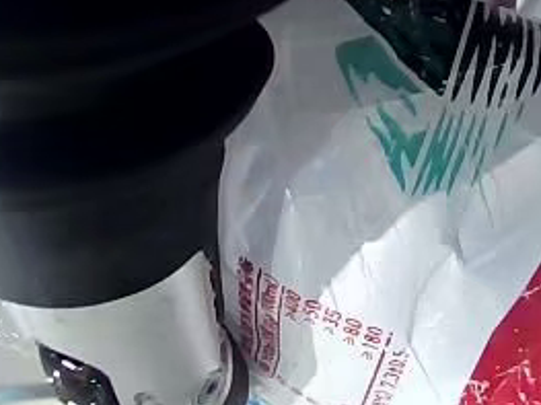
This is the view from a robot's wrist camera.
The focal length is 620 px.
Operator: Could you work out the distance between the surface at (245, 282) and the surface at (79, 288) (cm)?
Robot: 2.3
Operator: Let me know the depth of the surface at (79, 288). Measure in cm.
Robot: 7.0
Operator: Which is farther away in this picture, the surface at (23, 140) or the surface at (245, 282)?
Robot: surface at (245, 282)
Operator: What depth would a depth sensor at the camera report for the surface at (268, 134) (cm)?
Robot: 8.2
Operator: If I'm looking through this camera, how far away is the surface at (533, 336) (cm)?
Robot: 7.3
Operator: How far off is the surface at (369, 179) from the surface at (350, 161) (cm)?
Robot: 0.4
